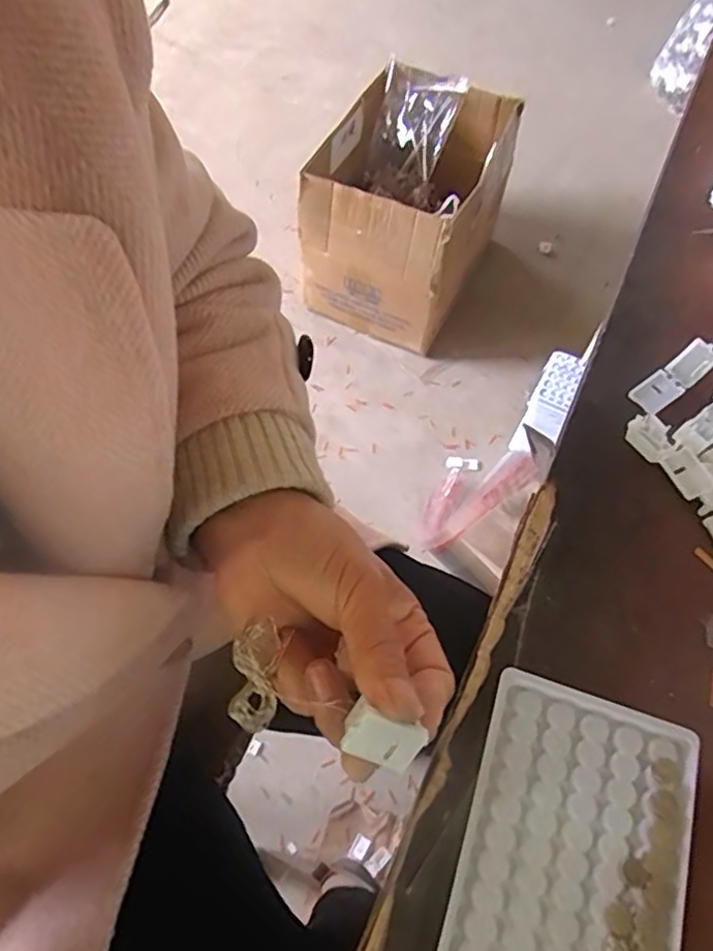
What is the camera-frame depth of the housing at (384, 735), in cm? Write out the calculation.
Edge pixels: (345, 721), (417, 756)
Physical size across the line of sight: about 2.9 cm
Apparent size = sqrt((417 - 345)^2 + (756 - 721)^2) = 80 px
Focal length: about 660 px
Depth = focal length * physical size / apparent size = 660 * 2.9 / 80 = 23.9 cm
